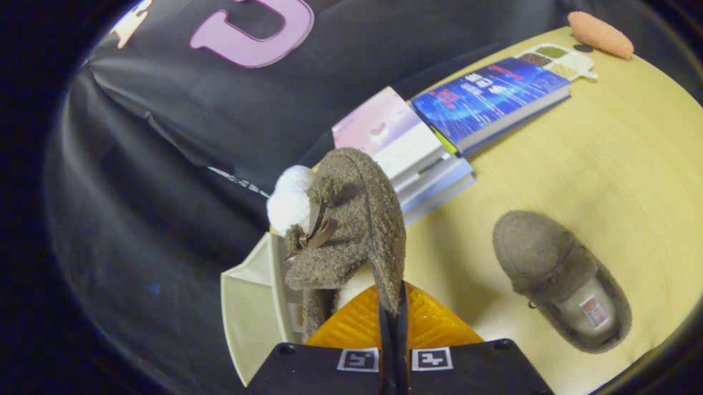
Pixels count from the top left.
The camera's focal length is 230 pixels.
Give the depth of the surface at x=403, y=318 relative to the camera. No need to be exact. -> 4 inches.
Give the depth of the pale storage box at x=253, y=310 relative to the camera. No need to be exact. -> 14 inches.
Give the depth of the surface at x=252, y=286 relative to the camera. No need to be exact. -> 15 inches.
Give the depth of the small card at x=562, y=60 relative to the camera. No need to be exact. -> 10 inches.
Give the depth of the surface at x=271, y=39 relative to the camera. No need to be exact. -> 19 inches.
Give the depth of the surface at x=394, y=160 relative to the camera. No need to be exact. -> 12 inches.
